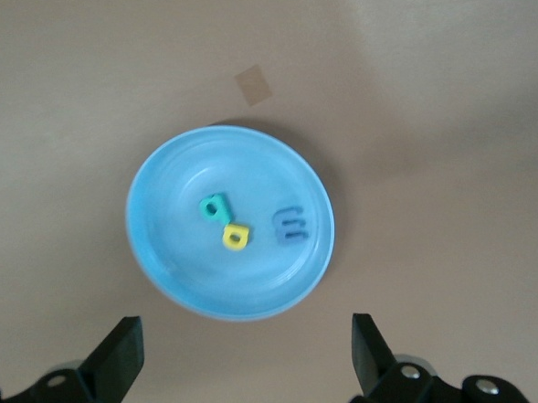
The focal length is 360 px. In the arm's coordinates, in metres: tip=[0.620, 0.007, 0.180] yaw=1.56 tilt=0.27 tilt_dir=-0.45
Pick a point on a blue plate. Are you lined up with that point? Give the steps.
Blue plate: at (174, 256)
Going straight down, the gripper lands at: (281, 192)
Gap right in the picture ≈ -0.112 m
Gap up in the picture ≈ -0.071 m
Picture right, in the arm's axes = (cos(yaw), sin(yaw)) = (cos(1.56), sin(1.56)) = (0.011, 1.000)
Picture up, in the arm's axes = (-sin(yaw), cos(yaw)) = (-1.000, 0.011)
Move = gap right × picture right + gap up × picture up = -0.112 × (0.011, 1.000) + (-0.071) × (-1.000, 0.011) = (0.070, -0.113) m
New position = tip + move = (0.620, 0.007) + (0.070, -0.113) = (0.690, -0.106) m
Length of the move = √(0.070² + (-0.113)²) = 0.133 m
Lined up (within 0.02 m)? 0.133 ≥ 0.02, so no
